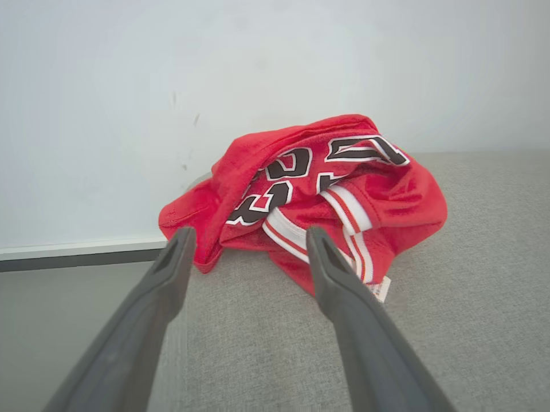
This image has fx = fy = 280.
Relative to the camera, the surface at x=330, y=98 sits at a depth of 19.7 in.
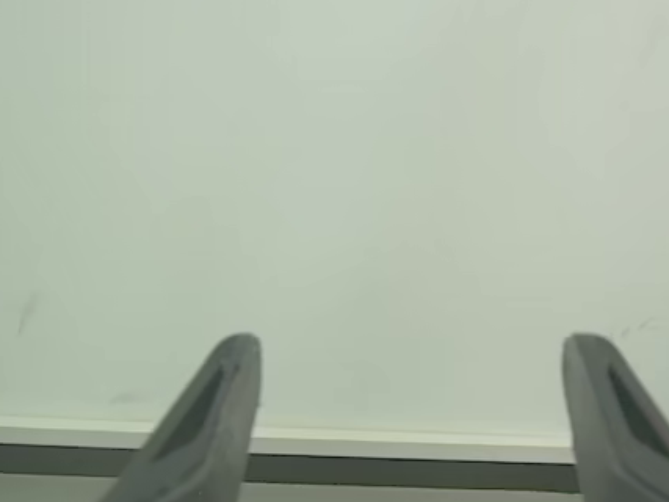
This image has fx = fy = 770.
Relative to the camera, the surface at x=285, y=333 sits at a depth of 28.5 in.
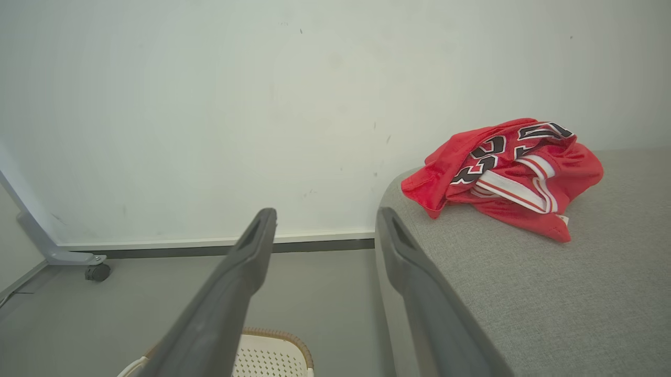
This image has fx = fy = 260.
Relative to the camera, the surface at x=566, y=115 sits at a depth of 22.3 in.
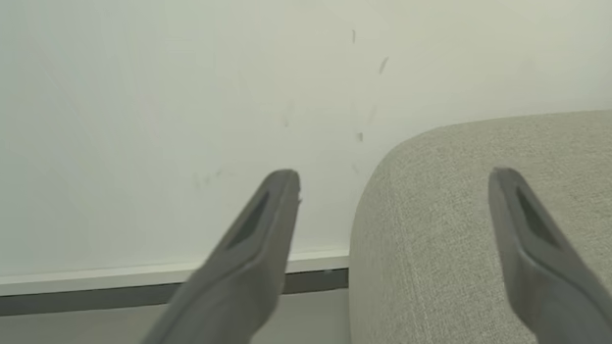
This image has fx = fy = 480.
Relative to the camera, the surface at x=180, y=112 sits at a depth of 23.3 in.
